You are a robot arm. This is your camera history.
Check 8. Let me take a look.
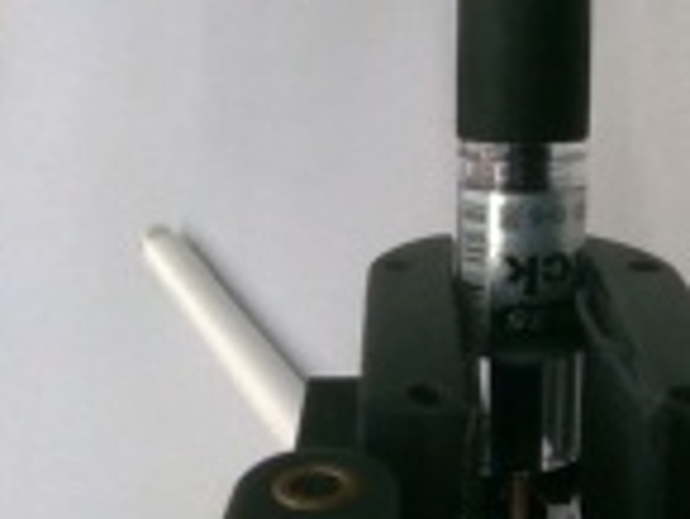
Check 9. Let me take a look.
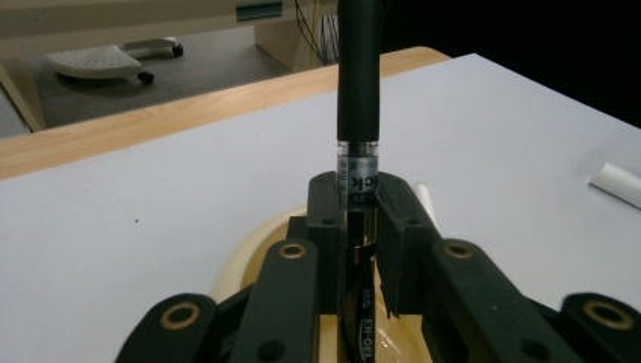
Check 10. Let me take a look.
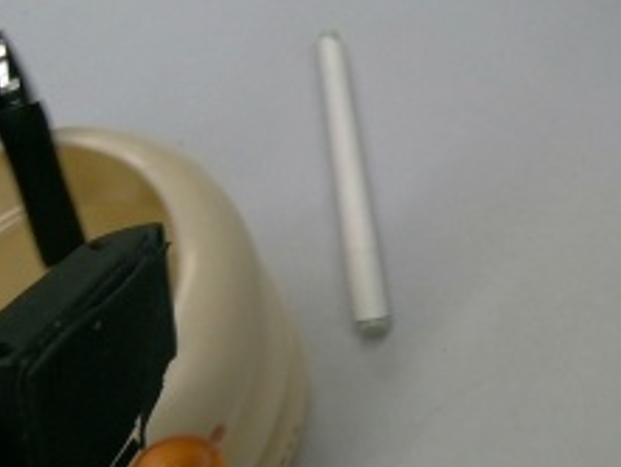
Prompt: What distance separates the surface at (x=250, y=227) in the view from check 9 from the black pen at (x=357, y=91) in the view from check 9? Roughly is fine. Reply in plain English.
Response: It comes to 0.18 m.

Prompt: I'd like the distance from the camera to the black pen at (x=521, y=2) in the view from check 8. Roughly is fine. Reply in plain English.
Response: The black pen at (x=521, y=2) in the view from check 8 sits about 0.09 m away.

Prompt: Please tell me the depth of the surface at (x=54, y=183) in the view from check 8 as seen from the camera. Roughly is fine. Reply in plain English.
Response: Close to 0.39 m.

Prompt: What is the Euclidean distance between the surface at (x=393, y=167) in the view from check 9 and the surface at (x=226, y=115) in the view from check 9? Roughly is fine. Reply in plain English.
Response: Looks like 0.21 m.

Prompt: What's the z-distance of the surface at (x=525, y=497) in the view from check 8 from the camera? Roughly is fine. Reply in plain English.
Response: Roughly 0.09 m from the viewpoint.

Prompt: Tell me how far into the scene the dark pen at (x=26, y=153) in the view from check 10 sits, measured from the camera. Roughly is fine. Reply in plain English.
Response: 0.14 m.

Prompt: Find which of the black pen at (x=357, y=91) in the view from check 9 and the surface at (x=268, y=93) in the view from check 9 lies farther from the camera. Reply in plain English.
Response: The surface at (x=268, y=93) in the view from check 9 is further away.

